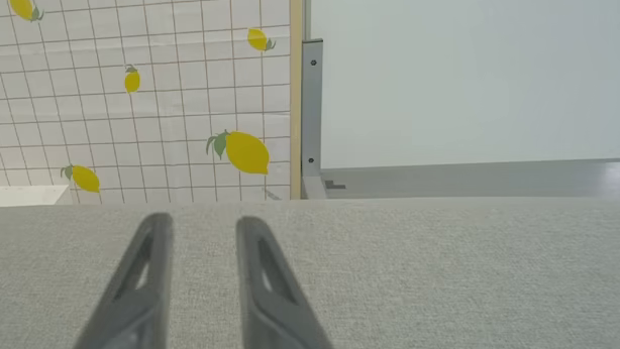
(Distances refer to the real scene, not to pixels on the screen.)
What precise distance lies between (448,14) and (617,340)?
86.7cm

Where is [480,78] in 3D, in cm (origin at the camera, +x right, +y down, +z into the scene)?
(34.2, -19.9, 114.6)

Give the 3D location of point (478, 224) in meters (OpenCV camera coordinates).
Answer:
(0.131, 0.041, 0.443)

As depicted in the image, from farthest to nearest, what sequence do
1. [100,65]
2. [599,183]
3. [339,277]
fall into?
[599,183] > [100,65] > [339,277]

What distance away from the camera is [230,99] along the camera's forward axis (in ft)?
3.044

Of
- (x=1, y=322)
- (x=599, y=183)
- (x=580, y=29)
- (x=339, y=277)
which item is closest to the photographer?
(x=1, y=322)

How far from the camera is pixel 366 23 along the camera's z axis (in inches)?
41.97

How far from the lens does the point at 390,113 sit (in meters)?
1.158

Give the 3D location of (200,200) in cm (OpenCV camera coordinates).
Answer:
(-22.2, 5.3, 101.0)

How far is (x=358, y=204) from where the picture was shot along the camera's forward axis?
482 millimetres

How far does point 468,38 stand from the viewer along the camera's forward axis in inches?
43.51

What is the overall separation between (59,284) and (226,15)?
0.644m

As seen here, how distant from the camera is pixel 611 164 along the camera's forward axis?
127.3cm

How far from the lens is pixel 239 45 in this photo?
2.911ft

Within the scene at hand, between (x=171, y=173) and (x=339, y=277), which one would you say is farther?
(x=171, y=173)

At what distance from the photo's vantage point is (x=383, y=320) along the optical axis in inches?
12.59

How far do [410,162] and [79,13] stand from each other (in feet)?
2.576

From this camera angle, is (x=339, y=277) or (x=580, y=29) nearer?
(x=339, y=277)

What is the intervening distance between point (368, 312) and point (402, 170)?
0.922m

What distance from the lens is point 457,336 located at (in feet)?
1.027

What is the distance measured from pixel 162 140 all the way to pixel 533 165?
2.730 ft

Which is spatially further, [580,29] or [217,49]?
[580,29]

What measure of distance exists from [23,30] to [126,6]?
203 millimetres
